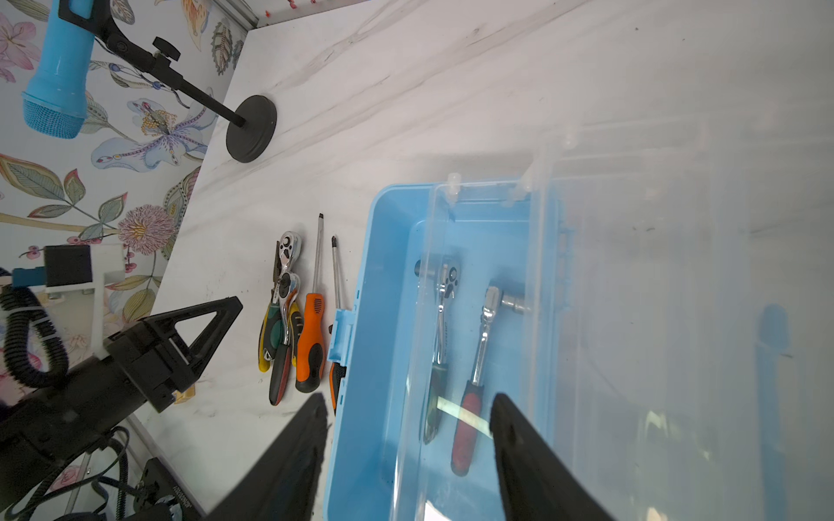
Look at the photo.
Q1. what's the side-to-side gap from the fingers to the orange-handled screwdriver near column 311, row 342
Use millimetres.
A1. 102 mm to the left

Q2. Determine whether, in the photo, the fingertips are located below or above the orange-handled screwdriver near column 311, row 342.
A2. below

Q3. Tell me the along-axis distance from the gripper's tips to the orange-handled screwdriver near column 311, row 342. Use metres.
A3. 0.185 m

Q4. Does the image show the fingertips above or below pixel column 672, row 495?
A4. above

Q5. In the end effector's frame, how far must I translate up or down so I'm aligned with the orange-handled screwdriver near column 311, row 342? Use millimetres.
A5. 149 mm down

